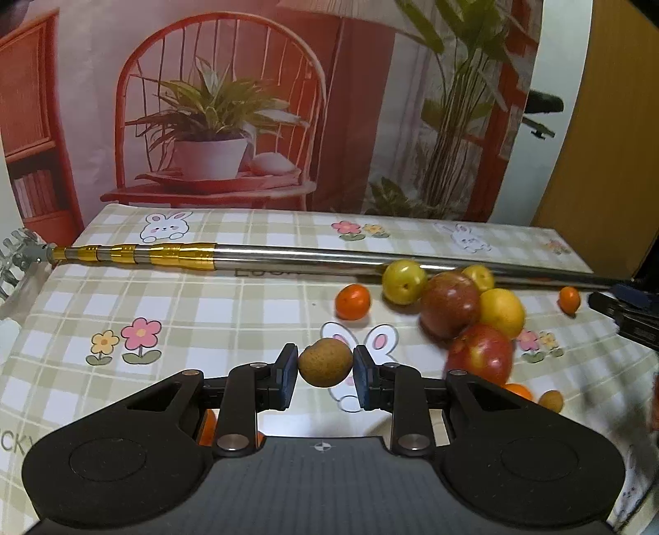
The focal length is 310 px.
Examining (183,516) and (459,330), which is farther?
(459,330)

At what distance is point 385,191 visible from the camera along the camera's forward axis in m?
0.675

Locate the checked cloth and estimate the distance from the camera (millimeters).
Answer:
[230,313], 288 millimeters

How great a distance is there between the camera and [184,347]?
0.250m

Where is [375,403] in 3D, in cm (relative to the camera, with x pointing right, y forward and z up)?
(1.9, 10.6, -4.6)

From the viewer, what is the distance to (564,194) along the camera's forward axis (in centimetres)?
52.6

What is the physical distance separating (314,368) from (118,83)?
1.953ft

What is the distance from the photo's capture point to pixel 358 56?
464mm

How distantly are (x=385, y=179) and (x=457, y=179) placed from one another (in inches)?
7.42

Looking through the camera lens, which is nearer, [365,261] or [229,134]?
[365,261]

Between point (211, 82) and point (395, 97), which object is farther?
point (395, 97)

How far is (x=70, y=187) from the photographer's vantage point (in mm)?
471

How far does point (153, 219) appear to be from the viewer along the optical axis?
405mm

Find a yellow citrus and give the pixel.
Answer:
(501, 312)

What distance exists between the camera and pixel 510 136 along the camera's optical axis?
617 mm

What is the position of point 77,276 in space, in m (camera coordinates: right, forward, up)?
(-0.300, 0.289, 0.003)

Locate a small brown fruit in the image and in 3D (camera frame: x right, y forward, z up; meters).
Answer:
(325, 367), at (0.001, 0.141, -0.042)

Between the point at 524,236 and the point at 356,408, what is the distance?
1.669 feet

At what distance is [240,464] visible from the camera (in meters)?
0.053

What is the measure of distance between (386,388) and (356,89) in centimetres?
57.1

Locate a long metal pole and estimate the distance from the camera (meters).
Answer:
[329, 257], 0.336 meters
